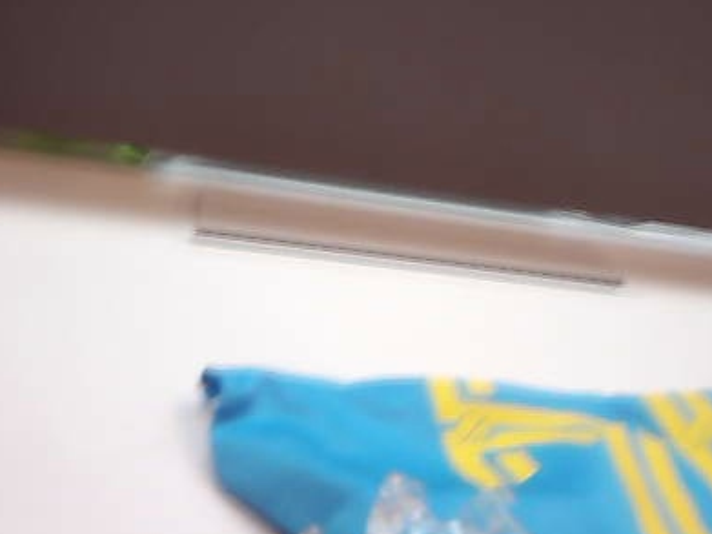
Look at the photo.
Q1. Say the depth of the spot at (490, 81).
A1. around 75.0 cm

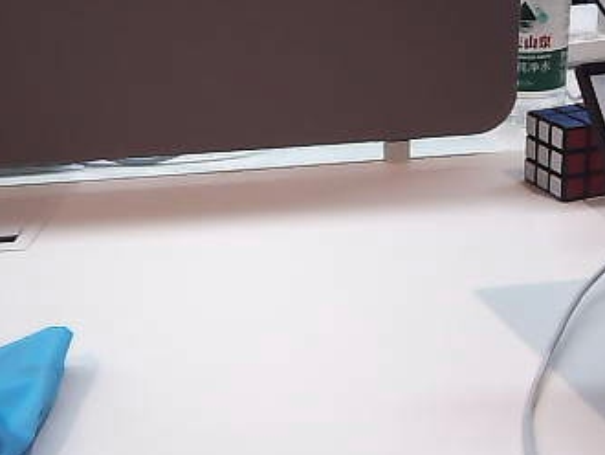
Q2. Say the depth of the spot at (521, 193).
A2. around 68.4 cm

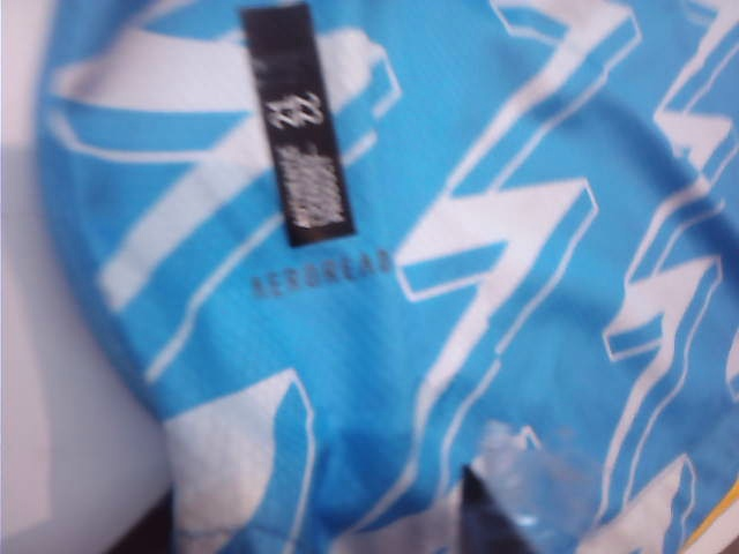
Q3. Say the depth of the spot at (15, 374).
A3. around 9.2 cm

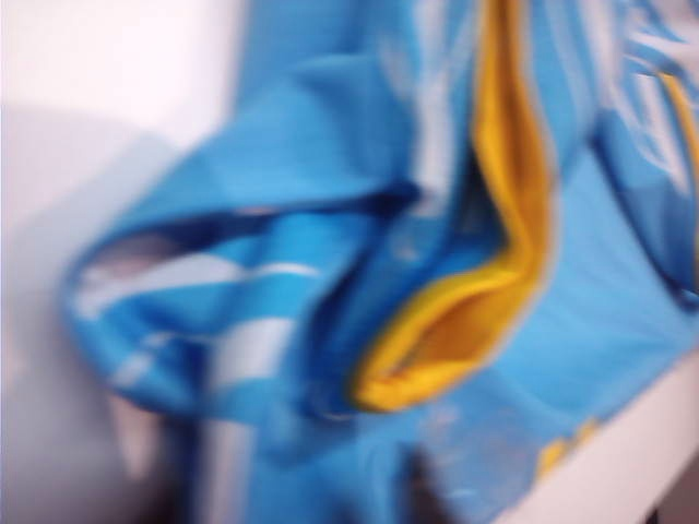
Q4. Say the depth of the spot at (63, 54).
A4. around 9.9 cm

